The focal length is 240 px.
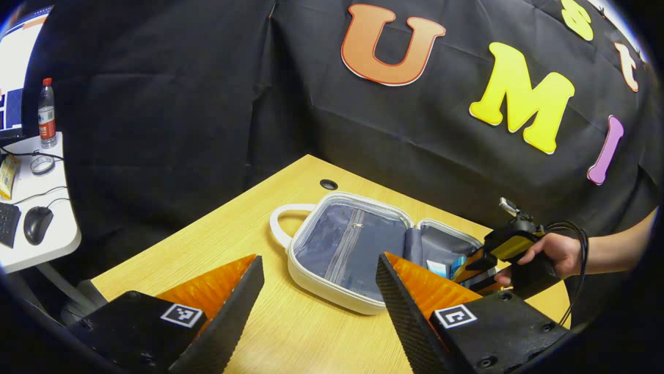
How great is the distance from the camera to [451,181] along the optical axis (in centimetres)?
65.7

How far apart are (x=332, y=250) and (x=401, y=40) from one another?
639 mm

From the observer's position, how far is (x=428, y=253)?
47.5 centimetres

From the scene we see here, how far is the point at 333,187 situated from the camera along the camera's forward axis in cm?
63.6

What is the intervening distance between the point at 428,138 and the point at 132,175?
0.928 m

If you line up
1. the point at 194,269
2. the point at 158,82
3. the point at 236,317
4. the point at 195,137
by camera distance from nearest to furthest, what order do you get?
the point at 236,317
the point at 194,269
the point at 158,82
the point at 195,137

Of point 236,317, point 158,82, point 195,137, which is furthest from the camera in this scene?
point 195,137

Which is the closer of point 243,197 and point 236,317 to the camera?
point 236,317

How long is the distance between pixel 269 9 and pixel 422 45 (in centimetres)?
51.8

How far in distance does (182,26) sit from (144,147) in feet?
1.396

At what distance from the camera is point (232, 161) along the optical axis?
77.0 cm

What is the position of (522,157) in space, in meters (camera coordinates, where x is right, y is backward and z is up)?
(0.585, -0.533, 0.078)

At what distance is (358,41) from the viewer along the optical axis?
0.557 metres

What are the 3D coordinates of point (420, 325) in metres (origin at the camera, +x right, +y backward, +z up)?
(0.035, -0.073, -0.064)

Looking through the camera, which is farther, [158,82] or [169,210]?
[169,210]

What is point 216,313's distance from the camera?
76mm

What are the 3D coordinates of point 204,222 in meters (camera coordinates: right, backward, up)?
(-0.221, -0.360, -0.076)

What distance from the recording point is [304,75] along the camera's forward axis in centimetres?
64.0

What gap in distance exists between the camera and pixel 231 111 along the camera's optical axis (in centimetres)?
66.9

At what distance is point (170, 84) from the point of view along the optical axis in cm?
49.0

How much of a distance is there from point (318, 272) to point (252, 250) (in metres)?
0.118

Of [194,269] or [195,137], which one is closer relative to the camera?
[194,269]

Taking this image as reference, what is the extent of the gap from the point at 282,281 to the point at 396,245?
21.4cm
